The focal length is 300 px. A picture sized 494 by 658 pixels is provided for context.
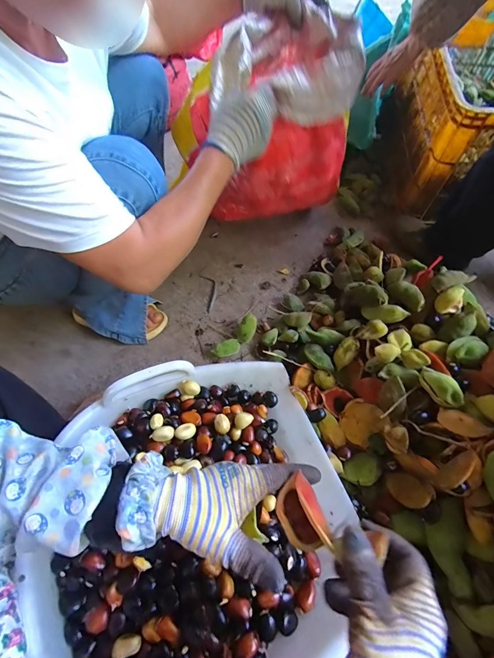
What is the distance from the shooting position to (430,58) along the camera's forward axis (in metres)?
0.816

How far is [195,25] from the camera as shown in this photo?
752 mm

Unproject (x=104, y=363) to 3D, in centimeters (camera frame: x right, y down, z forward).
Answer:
(-34.1, 8.3, 71.8)

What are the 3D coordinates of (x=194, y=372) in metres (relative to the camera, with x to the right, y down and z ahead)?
(-0.091, 0.076, 0.517)

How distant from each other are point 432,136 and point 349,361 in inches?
24.83

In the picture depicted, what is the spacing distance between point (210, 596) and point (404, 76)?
1.464m

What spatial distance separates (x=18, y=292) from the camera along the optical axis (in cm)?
57.2

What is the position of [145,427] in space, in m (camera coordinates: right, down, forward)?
(-0.155, 0.151, 0.458)

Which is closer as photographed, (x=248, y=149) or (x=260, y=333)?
(x=248, y=149)

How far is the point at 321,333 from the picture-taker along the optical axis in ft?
2.098

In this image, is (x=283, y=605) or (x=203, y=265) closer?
(x=283, y=605)

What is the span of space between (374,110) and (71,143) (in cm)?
91.9

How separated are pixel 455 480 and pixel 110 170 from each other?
63.3cm

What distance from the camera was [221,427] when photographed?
0.466m

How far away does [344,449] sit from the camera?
505 millimetres

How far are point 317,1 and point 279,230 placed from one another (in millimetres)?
492

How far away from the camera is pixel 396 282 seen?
24.60 inches

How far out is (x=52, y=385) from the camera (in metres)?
0.688

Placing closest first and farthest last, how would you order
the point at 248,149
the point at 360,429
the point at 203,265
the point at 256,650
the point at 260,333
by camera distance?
the point at 256,650 → the point at 248,149 → the point at 360,429 → the point at 260,333 → the point at 203,265

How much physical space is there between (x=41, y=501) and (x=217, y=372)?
1.039 feet

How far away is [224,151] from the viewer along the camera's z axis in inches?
18.58

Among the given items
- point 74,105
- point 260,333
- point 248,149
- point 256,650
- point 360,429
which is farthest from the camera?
point 260,333

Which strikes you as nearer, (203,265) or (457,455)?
(457,455)
